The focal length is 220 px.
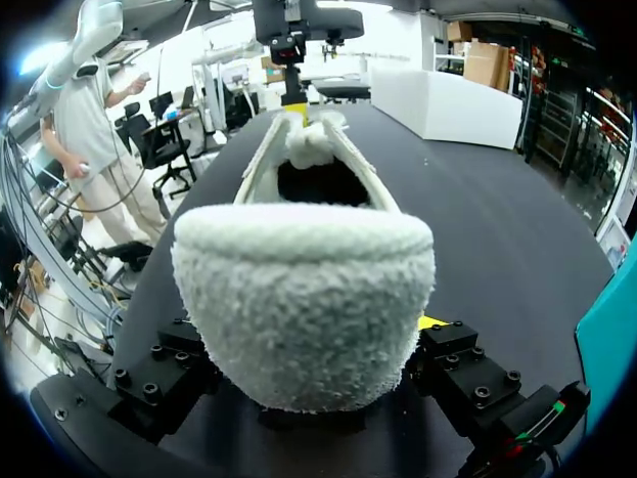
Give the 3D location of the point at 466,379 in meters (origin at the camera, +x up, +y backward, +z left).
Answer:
(-0.044, -0.044, -0.046)

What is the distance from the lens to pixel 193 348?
0.063 metres

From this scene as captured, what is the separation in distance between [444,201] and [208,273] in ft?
0.785

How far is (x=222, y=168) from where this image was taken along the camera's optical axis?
310mm

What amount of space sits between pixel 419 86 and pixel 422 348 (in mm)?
437

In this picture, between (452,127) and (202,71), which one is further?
(202,71)

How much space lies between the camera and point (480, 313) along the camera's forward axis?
116 millimetres

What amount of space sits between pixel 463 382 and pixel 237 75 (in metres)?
4.833

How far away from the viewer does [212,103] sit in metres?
1.603

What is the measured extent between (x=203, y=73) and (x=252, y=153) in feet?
6.037

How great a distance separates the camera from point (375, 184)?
95 millimetres

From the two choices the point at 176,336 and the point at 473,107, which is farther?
the point at 473,107

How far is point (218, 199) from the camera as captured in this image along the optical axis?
0.795ft

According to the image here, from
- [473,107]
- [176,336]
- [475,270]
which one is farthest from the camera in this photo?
[473,107]

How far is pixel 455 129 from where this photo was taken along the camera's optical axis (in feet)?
1.101

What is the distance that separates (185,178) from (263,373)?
239.1 centimetres

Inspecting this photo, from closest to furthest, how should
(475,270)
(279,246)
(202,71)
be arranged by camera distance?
1. (279,246)
2. (475,270)
3. (202,71)

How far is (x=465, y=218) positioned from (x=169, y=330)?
25.2 cm

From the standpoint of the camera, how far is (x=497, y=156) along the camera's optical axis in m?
0.321

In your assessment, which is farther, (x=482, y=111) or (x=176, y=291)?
(x=482, y=111)

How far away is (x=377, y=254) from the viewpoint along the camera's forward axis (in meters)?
0.044

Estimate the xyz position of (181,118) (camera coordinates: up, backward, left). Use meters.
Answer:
(1.030, -1.371, 1.180)

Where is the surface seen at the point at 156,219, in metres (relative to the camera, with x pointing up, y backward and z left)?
(0.110, -1.019, 0.957)
